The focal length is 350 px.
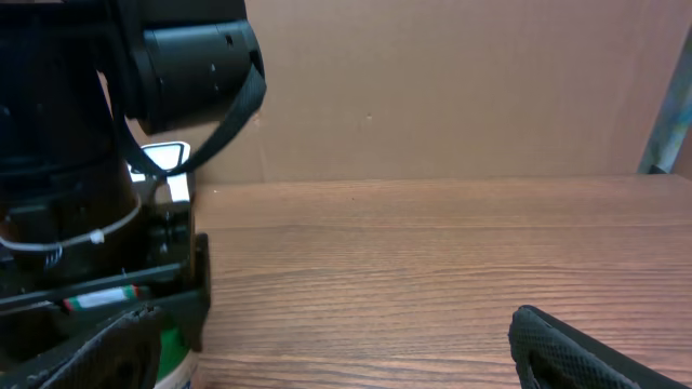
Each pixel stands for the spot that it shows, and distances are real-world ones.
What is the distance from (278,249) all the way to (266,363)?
0.172 meters

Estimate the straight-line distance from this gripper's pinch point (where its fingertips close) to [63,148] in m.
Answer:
0.132

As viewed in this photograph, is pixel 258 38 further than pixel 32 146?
Yes

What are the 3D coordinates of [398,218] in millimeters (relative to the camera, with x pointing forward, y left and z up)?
(509, -80, -37)

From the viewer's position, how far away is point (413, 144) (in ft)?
2.011

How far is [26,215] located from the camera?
14.2 centimetres

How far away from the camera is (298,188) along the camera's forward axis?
61.8 centimetres

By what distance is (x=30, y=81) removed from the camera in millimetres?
126

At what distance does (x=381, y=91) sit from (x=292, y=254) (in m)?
0.306

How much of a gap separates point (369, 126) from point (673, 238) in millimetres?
441

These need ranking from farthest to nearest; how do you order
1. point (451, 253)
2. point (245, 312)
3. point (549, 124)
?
point (549, 124), point (451, 253), point (245, 312)

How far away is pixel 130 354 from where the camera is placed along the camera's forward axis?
0.259ft

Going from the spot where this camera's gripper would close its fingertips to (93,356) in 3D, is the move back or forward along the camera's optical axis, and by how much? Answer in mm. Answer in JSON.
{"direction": "back", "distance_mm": 27}

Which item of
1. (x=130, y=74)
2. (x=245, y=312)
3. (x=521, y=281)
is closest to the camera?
(x=130, y=74)

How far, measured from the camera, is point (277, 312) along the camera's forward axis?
35.0 cm

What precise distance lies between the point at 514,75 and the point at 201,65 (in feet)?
1.768

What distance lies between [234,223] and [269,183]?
0.143 metres

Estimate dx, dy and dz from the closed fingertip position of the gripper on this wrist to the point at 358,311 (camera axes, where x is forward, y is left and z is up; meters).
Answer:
(0.252, -0.016, -0.083)

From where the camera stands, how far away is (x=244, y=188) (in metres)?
0.628

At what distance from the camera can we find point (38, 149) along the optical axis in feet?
0.442

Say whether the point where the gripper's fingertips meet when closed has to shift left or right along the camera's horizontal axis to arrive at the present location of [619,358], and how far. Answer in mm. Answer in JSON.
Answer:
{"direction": "right", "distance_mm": 52}

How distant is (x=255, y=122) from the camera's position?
60.2 cm

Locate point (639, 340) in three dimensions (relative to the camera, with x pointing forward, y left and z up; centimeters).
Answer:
(30.3, -25.9, -12.9)

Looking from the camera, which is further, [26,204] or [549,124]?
[549,124]

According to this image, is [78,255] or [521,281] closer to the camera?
[78,255]

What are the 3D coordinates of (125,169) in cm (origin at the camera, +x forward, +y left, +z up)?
(17.1, 10.6, 1.2)

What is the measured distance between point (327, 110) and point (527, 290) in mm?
396
